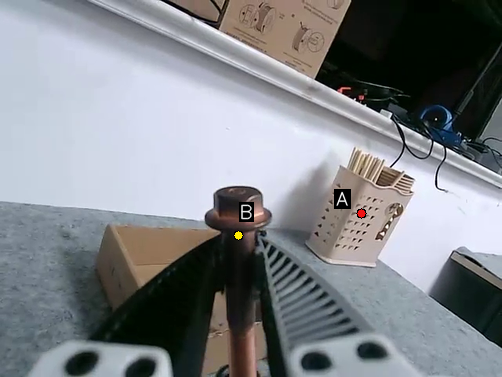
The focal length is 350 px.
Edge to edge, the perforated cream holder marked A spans 139mm.
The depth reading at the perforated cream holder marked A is 598mm.
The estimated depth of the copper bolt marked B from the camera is 117mm.
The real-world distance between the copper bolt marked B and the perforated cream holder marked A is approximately 518mm.
